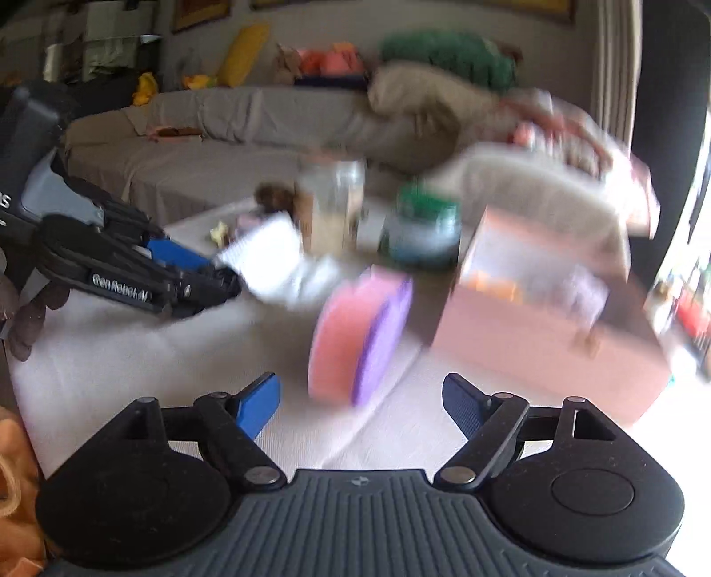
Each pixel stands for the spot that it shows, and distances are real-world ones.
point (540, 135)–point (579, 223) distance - 24.9 cm.
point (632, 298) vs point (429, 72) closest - Point (632, 298).
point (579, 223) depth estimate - 36.9 cm.
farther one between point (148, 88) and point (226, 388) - Point (148, 88).
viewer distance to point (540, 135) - 50.0 cm.
